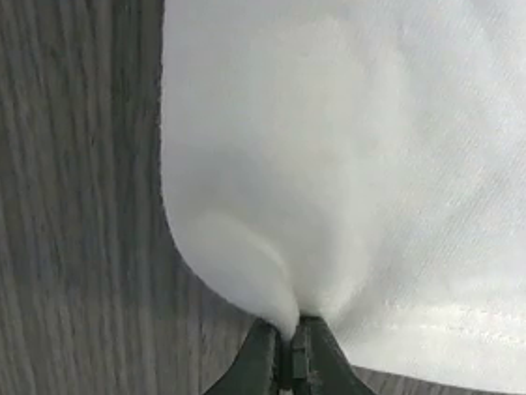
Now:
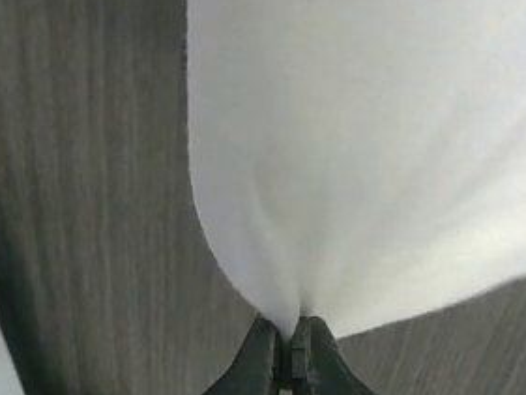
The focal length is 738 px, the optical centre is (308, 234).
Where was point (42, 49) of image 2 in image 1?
out of view
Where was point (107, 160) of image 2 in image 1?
[31, 362]
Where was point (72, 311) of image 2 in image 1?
out of view
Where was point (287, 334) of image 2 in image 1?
on the gripper
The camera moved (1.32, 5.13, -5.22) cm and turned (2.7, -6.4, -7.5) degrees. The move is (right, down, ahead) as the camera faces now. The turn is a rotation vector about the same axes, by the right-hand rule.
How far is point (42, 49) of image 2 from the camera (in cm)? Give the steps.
Match in image 1: out of view, so can't triangulate
Estimated depth ~ 20.2 cm
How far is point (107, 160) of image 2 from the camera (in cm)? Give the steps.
Match in image 1: (31, 362)
Lens distortion: small
With the camera's turn undone = (31, 362) rotated by (-2.7, 6.4, 7.5) degrees = (104, 362)
Parallax in y = 362 - 160 = 202 px
Pixels from centre = 362 - 234 = 128 px
Depth = (focal length * move down - pixels from centre * move ahead) / parallax = (738 * 5.13 - 128 * (-5.22)) / 202 = (3785.94 - (-668.16)) / 202 = 4454.1 / 202 = 22.1 cm
